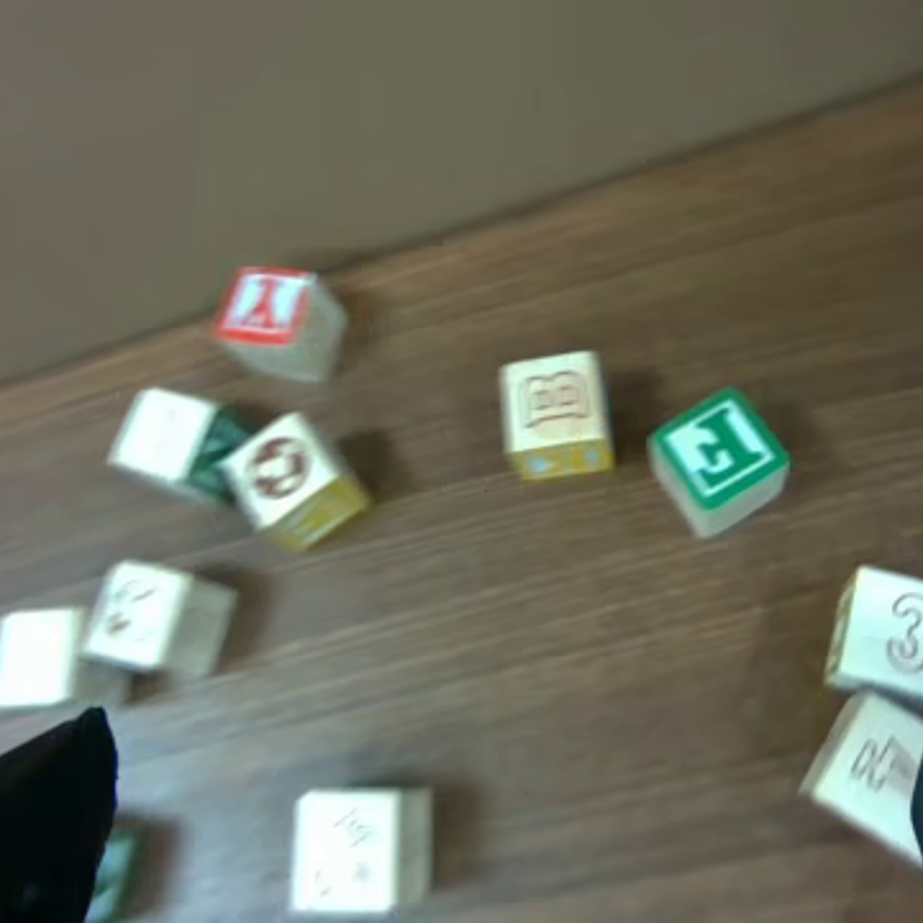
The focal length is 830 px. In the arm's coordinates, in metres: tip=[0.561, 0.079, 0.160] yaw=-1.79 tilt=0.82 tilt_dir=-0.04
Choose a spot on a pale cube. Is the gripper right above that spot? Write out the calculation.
Pale cube: at (908, 619)
Where the gripper would land: (621, 777)
Offset right in the picture ≈ 0.080 m
Offset up in the picture ≈ 0.039 m
Picture right, in the arm's axes = (cos(yaw), sin(yaw)) = (cos(-1.79), sin(-1.79)) = (-0.217, -0.976)
Picture up, in the arm's axes = (-sin(yaw), cos(yaw)) = (0.976, -0.217)
Move = offset right * picture right + offset up * picture up = 0.080 * (-0.217, -0.976) + 0.039 * (0.976, -0.217) = (0.021, -0.087) m
Goal = tip + move = (0.561, 0.079) + (0.021, -0.087) = (0.582, -0.008) m
Length of the move = sqrt(0.021^2 + (-0.087)^2) = 0.089 m
Lined up (within 0.02 m)? 0.089 >= 0.02, so no
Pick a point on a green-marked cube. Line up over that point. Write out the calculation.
Green-marked cube: at (719, 460)
Where the gripper would land: (621, 777)
Offset right in the picture ≈ 0.035 m
Offset up in the picture ≈ 0.088 m
Picture right, in the arm's axes = (cos(yaw), sin(yaw)) = (cos(-1.79), sin(-1.79)) = (-0.217, -0.976)
Picture up, in the arm's axes = (-sin(yaw), cos(yaw)) = (0.976, -0.217)
Move = offset right * picture right + offset up * picture up = 0.035 * (-0.217, -0.976) + 0.088 * (0.976, -0.217) = (0.078, -0.053) m
Goal = tip + move = (0.561, 0.079) + (0.078, -0.053) = (0.639, 0.026) m
Length of the move = sqrt(0.078^2 + (-0.053)^2) = 0.094 m
Lined up before the move (within 0.02 m)? 0.094 >= 0.02, so no
